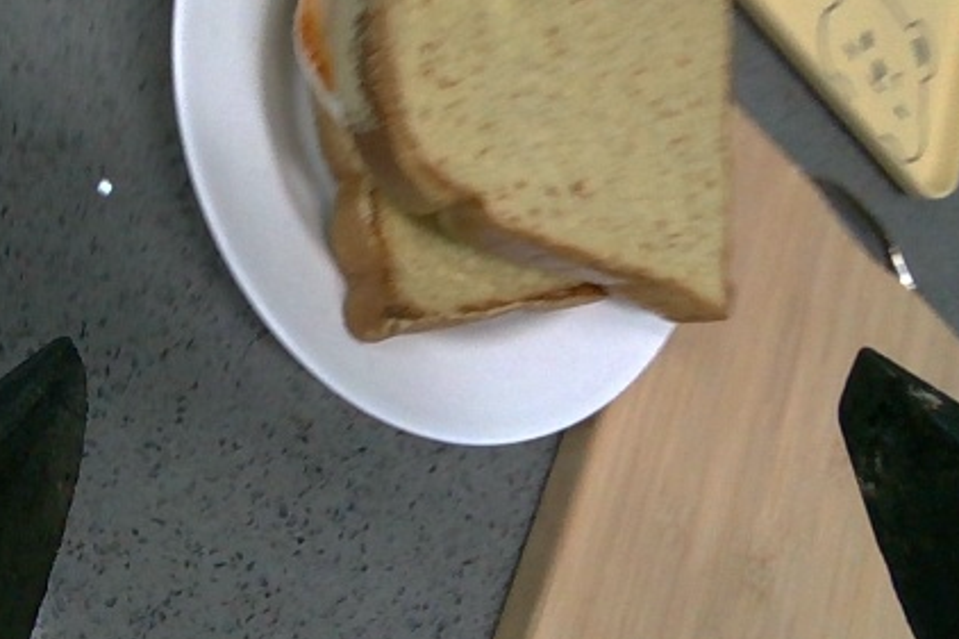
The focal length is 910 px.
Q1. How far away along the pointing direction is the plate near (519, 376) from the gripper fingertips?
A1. About 4.8 in, forward only.

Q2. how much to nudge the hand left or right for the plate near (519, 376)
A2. Close to 1.2 in to the right.

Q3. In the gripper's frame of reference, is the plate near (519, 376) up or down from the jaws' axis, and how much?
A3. It's 4.1 in down in the gripper's frame.

